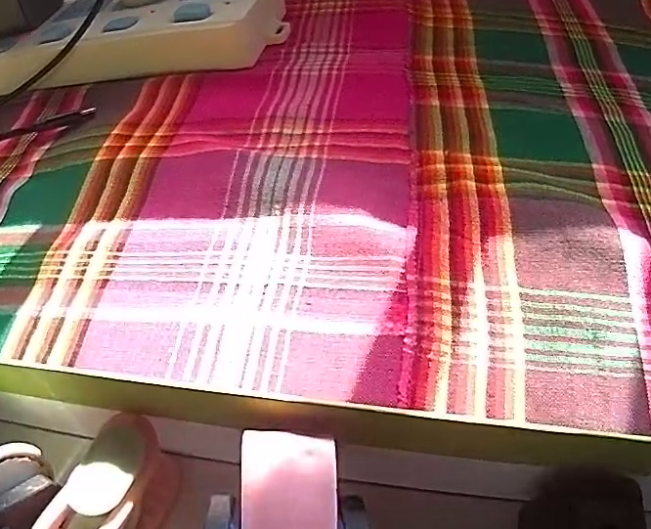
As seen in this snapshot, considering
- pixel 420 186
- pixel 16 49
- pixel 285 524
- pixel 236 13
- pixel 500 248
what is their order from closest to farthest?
pixel 285 524
pixel 500 248
pixel 420 186
pixel 236 13
pixel 16 49

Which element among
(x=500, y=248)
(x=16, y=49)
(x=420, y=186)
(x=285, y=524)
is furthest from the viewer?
(x=16, y=49)

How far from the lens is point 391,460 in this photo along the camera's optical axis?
121 millimetres

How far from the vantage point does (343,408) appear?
0.361 feet

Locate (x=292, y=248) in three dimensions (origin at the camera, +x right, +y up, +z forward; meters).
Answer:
(-0.010, 0.005, 0.190)

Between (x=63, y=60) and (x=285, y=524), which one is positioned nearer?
(x=285, y=524)

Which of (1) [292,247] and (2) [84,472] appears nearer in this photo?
(2) [84,472]

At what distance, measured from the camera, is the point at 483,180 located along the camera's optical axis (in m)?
0.203

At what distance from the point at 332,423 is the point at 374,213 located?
96 mm

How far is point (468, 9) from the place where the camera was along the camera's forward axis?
30.6cm

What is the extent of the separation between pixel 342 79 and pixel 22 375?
189mm

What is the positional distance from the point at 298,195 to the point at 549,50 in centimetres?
16.1

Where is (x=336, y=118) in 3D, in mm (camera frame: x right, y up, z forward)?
(5, 59, 239)

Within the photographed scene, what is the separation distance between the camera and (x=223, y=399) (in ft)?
0.382

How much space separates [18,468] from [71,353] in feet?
0.181

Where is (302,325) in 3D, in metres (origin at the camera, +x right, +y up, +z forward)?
(-0.006, -0.017, 0.169)

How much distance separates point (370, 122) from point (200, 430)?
14.9 centimetres

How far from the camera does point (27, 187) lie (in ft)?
0.767

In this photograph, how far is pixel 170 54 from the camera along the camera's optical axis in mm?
273

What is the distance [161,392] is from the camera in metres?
0.119

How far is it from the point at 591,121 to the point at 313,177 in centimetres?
12.0

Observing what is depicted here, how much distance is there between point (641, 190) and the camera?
200mm

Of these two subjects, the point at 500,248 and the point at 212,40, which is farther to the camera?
the point at 212,40
